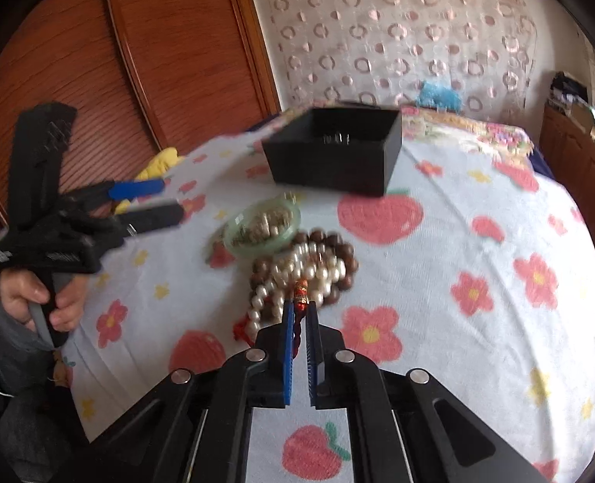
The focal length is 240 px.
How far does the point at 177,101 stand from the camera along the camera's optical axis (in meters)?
0.79

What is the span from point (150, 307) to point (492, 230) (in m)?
0.32

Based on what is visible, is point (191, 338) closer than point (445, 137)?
Yes

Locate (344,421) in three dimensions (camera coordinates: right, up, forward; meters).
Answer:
(0.025, -0.096, 0.100)

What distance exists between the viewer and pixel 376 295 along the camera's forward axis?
15.0 centimetres

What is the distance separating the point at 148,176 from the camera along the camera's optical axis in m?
0.58

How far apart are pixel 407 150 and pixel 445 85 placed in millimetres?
1848

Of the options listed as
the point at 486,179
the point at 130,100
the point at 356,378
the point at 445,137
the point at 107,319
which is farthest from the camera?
the point at 445,137

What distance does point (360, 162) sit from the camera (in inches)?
7.76

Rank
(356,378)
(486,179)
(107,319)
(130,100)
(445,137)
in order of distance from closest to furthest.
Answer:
(356,378)
(107,319)
(486,179)
(130,100)
(445,137)

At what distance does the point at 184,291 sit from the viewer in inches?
7.39

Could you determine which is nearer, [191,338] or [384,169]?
[191,338]

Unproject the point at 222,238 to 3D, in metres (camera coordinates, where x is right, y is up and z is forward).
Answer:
(-0.072, 0.003, 0.225)

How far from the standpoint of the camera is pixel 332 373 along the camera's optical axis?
0.239 ft

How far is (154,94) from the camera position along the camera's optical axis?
2.251 ft

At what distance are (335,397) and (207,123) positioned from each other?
117.4 centimetres

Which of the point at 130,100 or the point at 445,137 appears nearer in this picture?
the point at 130,100

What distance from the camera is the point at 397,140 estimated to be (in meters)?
0.23

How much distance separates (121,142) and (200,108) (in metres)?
0.40

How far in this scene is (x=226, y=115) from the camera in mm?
1054

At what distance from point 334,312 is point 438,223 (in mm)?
120

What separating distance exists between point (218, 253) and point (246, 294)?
6.0 cm

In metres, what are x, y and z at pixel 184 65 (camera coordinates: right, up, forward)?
(-0.492, 0.773, 0.742)
